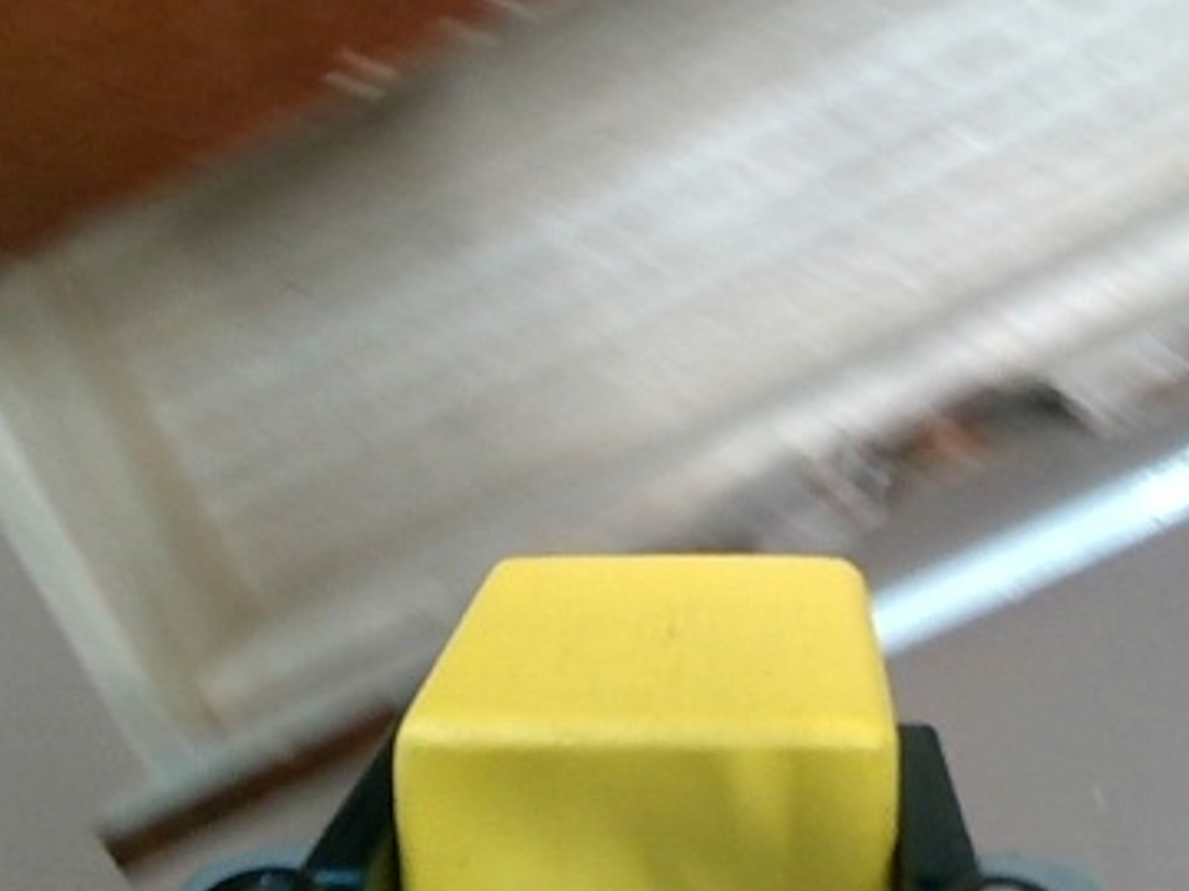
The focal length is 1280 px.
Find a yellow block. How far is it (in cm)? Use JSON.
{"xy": [642, 744], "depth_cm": 12.9}
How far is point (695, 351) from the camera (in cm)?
27.8
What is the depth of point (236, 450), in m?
0.277
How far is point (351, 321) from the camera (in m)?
0.275
